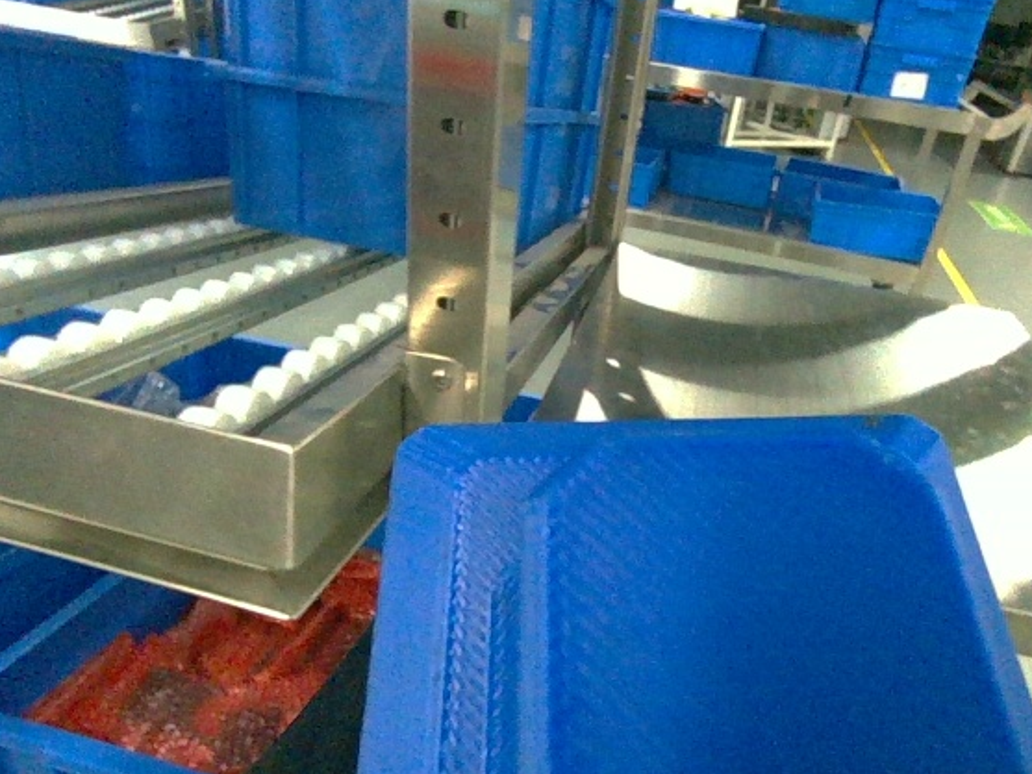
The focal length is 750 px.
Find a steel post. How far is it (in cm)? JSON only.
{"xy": [465, 171], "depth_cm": 39.4}
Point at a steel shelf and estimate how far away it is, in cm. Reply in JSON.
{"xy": [189, 478], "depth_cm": 35.5}
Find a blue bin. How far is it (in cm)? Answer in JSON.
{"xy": [76, 773], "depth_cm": 60.8}
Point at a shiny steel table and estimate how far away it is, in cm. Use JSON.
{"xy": [803, 345], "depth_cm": 85.4}
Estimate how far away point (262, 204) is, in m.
0.840
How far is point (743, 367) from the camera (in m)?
0.782
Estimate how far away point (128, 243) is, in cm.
72.1
